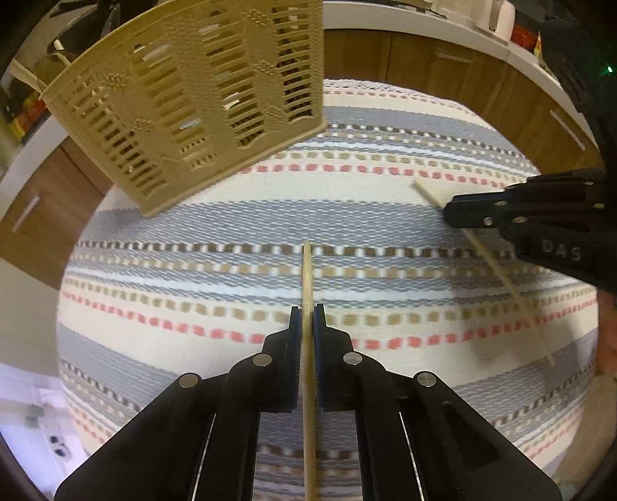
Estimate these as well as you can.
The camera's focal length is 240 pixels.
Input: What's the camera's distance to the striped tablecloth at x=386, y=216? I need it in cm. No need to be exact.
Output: Roughly 15 centimetres from the viewpoint.
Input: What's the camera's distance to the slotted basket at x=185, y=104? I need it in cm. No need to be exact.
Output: Roughly 11 centimetres from the viewpoint.
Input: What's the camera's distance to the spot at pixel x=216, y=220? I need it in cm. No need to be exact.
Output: Roughly 16 centimetres from the viewpoint.
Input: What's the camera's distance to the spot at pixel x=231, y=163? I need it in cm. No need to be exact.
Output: Roughly 17 centimetres from the viewpoint.
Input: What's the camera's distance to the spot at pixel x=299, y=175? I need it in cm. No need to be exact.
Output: Roughly 17 centimetres from the viewpoint.
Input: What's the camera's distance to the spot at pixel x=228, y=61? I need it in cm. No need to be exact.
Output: Roughly 10 centimetres from the viewpoint.
